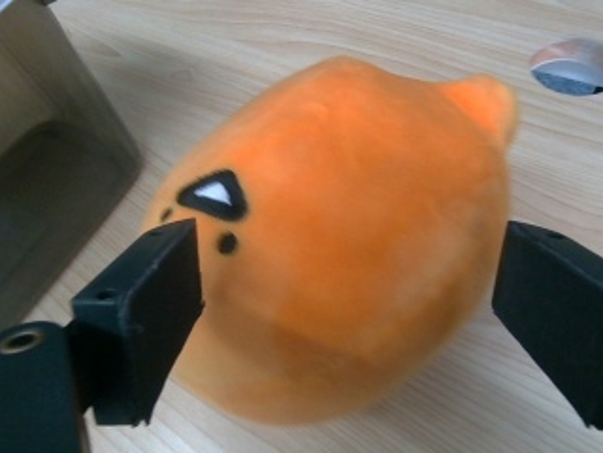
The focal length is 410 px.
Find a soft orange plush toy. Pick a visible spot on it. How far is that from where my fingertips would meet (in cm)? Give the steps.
Where the fingertips would meet: at (338, 250), depth: about 11.2 cm
Soft orange plush toy: at (342, 191), depth: about 11.1 cm
Forward = object depth - fingertip depth = 11.1 - 11.2 = -0.1 cm
Right of the fingertips: about 0.1 cm
Down from the fingertips: about -1.6 cm
Total distance = sqrt(forward^2 + right^2 + down^2) = sqrt((-0.1)^2 + 0.1^2 + (-1.6)^2) = 1.6 cm
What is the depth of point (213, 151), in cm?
12.9
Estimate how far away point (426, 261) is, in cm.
11.1
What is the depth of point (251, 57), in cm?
30.4
